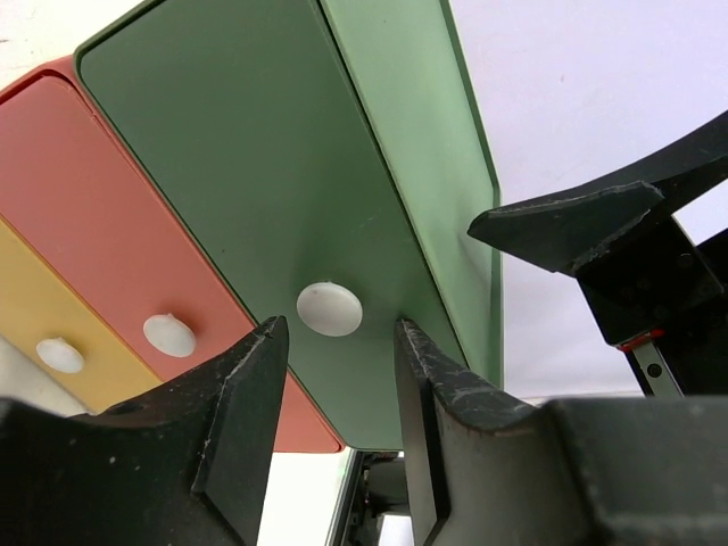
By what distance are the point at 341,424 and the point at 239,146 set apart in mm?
131

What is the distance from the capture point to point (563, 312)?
0.647m

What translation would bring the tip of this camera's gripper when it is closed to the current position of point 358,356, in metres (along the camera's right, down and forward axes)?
(0.007, 0.012, 0.015)

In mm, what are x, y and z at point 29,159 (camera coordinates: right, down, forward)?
(-104, -38, 141)

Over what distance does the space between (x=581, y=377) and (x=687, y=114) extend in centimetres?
41.2

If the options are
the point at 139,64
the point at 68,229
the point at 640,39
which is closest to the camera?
the point at 139,64

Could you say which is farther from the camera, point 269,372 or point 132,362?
point 132,362

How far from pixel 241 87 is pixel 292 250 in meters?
0.050

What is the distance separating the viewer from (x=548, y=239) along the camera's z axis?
19.6cm

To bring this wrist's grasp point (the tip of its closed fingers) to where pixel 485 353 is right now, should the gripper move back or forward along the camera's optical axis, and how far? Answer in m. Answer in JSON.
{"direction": "forward", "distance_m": 0.046}

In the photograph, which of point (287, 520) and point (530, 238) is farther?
point (287, 520)

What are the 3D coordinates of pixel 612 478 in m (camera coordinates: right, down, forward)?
(0.018, 0.014, 0.031)

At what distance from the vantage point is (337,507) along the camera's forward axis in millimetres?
464

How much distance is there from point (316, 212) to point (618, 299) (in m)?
0.155

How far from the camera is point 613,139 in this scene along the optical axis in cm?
49.4

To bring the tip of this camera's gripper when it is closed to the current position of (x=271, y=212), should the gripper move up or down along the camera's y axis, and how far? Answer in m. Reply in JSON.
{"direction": "up", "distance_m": 0.036}

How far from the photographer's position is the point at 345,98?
10.5cm

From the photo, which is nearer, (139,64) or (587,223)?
(139,64)

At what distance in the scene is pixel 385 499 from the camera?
1.626 ft

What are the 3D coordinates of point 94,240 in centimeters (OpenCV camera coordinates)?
(-9.4, -1.3, 15.9)

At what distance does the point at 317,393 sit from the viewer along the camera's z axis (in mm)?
187

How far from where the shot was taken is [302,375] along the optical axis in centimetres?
18.1

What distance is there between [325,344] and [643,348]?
0.142 m

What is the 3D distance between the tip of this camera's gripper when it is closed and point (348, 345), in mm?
15

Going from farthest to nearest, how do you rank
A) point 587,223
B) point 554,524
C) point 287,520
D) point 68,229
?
1. point 287,520
2. point 587,223
3. point 68,229
4. point 554,524

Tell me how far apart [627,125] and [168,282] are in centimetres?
51.3

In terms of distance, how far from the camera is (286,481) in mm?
400
